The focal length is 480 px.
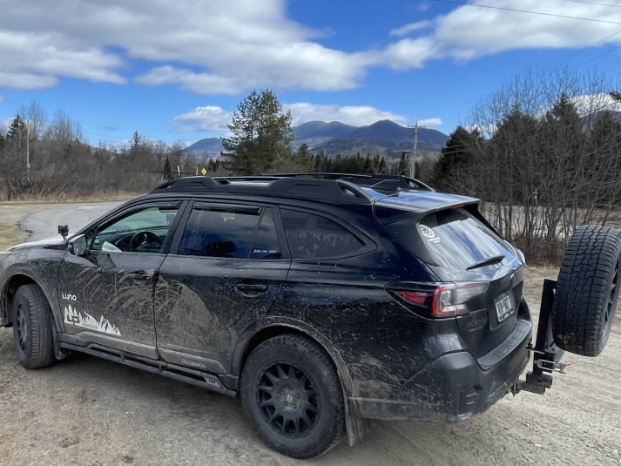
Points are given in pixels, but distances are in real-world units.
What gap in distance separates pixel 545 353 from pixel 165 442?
8.78 feet

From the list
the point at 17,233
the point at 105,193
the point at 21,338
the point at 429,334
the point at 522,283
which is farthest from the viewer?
the point at 105,193

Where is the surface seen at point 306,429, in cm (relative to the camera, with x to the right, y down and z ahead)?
(-4, 125, 313)

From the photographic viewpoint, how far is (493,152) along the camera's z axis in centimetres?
1467

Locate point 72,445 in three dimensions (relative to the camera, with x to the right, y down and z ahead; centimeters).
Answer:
(-160, 142, 317)

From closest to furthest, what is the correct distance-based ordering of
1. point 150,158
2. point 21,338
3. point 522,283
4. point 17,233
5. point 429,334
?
point 429,334
point 522,283
point 21,338
point 17,233
point 150,158

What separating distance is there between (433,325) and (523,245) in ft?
41.1

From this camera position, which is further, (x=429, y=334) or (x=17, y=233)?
(x=17, y=233)

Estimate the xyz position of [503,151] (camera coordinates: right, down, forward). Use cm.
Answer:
(563, -242, 1429)

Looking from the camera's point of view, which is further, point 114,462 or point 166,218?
point 166,218

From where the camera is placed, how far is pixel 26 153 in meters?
45.1

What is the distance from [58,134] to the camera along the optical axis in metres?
58.8

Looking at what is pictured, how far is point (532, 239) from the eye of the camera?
13.8 m

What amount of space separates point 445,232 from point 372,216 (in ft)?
1.72

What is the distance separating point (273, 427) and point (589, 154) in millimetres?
12327

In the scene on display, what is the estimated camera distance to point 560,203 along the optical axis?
1306cm

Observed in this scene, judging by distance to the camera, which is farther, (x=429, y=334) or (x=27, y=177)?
(x=27, y=177)

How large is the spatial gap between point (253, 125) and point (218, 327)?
54.2 m

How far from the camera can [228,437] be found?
3396mm

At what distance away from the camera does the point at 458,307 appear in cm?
276

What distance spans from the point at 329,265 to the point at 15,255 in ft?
11.0

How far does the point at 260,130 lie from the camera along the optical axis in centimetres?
5515

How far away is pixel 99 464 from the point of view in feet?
9.79
